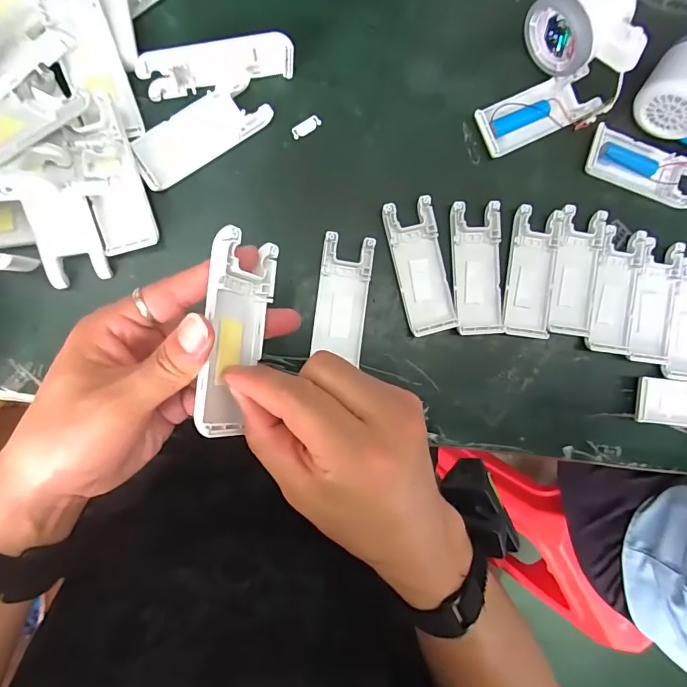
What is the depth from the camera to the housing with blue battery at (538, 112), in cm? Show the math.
Edges: (486, 148), (601, 98)
True size across the view ≈ 10.0 cm
Size in the image = √((601 − 486)² + (148 − 98)²) = 125 px
Focal length ≈ 440 px
Distance = focal length × true size ÷ size in the image = 440 × 10.0 ÷ 125 = 35.2 cm
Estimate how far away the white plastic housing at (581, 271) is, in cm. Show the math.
Edges: (574, 206), (555, 333)
True size across the view ≈ 10.5 cm
Size in the image = √((574 − 555)² + (333 − 206)²) = 128 px
Distance = focal length × true size ÷ size in the image = 440 × 10.5 ÷ 128 = 36.1 cm
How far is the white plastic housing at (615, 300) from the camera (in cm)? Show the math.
Edges: (633, 234), (613, 354)
True size across the view ≈ 10.2 cm
Size in the image = √((633 − 613)² + (354 − 234)²) = 122 px
Distance = focal length × true size ÷ size in the image = 440 × 10.2 ÷ 122 = 36.8 cm
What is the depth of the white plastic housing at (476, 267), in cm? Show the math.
Edges: (463, 202), (467, 335)
True size across the view ≈ 10.7 cm
Size in the image = √((467 − 463)² + (335 − 202)²) = 133 px
Distance = focal length × true size ÷ size in the image = 440 × 10.7 ÷ 133 = 35.4 cm
